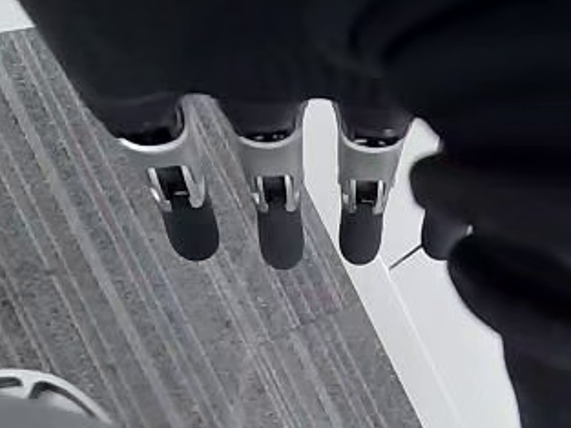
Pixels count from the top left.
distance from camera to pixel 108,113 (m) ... 0.12
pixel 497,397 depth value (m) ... 0.47
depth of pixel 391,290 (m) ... 0.55
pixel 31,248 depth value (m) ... 0.55
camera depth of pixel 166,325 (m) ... 0.56
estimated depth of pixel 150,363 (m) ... 0.54
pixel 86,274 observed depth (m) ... 0.55
